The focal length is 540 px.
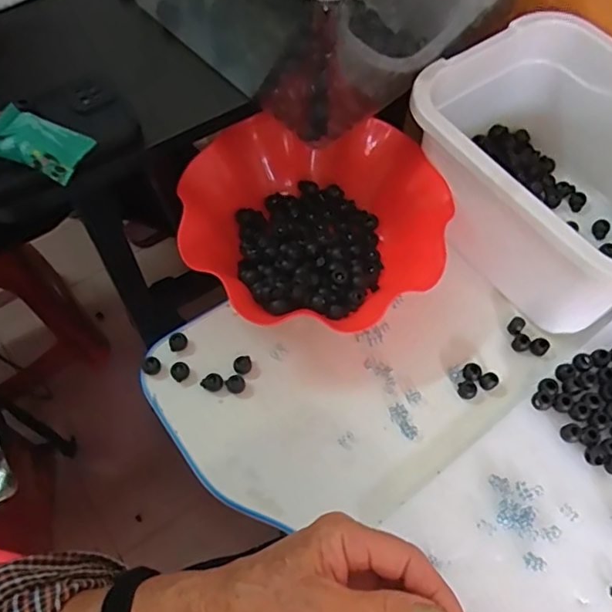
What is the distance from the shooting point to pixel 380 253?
52.3cm

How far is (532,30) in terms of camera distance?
1.689 feet

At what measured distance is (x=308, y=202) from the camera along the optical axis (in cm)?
54.9

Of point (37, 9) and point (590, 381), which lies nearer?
point (590, 381)

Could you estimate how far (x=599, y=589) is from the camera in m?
0.367

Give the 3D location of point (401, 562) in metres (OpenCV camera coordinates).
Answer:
(0.051, 0.137, 0.273)

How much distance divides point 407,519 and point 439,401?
0.106 metres

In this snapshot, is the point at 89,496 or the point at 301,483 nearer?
the point at 301,483

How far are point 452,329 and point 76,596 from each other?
367 millimetres

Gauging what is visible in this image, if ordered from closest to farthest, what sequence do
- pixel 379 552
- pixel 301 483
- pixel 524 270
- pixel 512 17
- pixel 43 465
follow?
pixel 379 552
pixel 301 483
pixel 524 270
pixel 512 17
pixel 43 465

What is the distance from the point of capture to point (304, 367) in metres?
0.470

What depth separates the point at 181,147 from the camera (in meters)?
0.487

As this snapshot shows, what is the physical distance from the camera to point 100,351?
1.146 metres

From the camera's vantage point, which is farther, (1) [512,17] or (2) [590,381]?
(1) [512,17]

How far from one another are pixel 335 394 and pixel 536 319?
19.1 centimetres

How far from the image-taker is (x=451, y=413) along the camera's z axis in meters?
0.450

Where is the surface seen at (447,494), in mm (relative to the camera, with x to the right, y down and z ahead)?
(109, 146, 403)

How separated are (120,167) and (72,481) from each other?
78.8 centimetres

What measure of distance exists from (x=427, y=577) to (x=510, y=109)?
1.546 ft

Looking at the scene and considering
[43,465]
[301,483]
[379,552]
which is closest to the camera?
[379,552]

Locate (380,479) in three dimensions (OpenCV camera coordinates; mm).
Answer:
(59, 139, 416)

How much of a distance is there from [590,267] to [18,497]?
910 mm

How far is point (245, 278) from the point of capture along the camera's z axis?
1.562 feet
